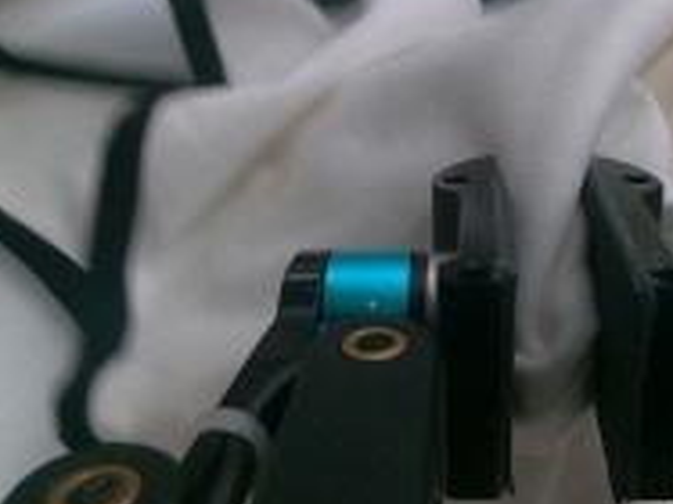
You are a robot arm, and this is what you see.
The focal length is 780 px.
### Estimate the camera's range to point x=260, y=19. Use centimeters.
21.5 centimeters

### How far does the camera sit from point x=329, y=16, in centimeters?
23.2 centimeters

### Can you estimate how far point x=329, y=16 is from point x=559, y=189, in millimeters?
147 millimeters

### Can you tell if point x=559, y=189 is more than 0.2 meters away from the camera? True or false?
false

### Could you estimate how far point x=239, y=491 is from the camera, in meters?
0.064 meters

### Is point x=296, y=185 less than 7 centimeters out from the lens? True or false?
false

